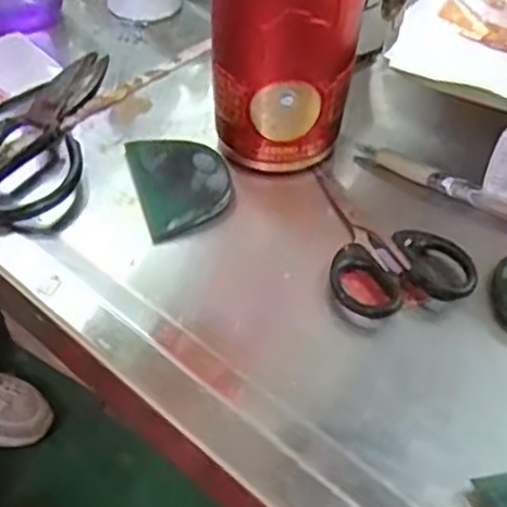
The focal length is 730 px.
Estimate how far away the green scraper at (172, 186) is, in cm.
44.0
